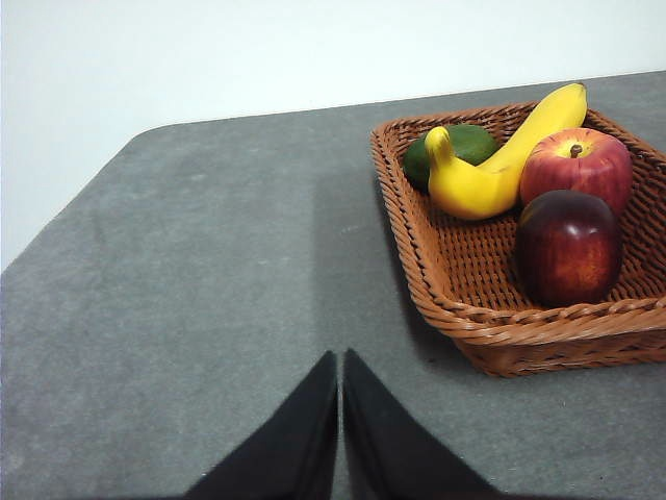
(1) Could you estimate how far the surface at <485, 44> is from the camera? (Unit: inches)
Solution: 26.1 in from the camera.
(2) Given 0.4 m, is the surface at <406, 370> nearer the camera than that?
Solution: Yes.
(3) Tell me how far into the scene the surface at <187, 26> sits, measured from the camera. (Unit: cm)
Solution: I'd say 63.0 cm.
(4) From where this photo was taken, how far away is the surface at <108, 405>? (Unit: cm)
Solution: About 26.8 cm from the camera.
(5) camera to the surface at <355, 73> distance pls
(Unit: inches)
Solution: The depth is 26.5 in.
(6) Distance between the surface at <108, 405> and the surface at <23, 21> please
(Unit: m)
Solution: About 0.591 m.
